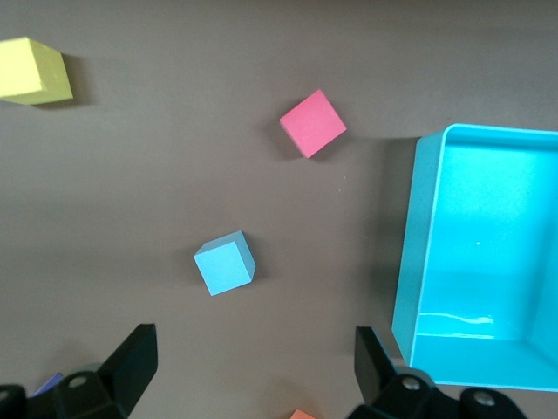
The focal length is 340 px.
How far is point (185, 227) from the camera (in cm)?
49.3
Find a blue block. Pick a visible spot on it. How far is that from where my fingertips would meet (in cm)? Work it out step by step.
Where the fingertips would meet: pixel (258, 333), depth ≈ 16.4 cm
Blue block: pixel (225, 262), depth ≈ 43.6 cm
Forward = object depth − fingertip depth = 43.6 − 16.4 = 27.2 cm
Right of the fingertips ≈ -6.1 cm
Down from the fingertips ≈ 0.7 cm
Distance = √(forward² + right² + down²) = √(27.2² + (-6.1)² + 0.7²) = 27.9 cm
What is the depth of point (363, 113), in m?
0.464
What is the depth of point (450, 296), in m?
0.511
